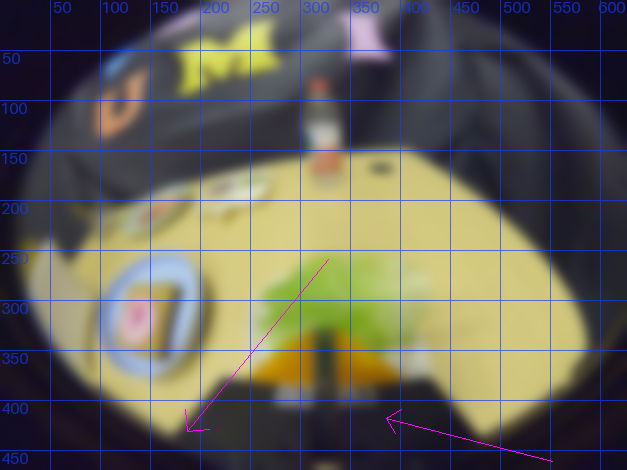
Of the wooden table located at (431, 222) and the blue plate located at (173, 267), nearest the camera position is the blue plate.
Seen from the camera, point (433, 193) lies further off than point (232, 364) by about 0.203 m.
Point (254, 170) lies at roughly 0.552 m from the camera.
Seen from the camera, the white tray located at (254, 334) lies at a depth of 0.165 m.
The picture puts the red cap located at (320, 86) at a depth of 0.263 m.
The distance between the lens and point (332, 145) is 0.335 m.
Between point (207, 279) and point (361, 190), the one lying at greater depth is point (361, 190).
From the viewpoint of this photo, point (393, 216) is 0.304 m away.
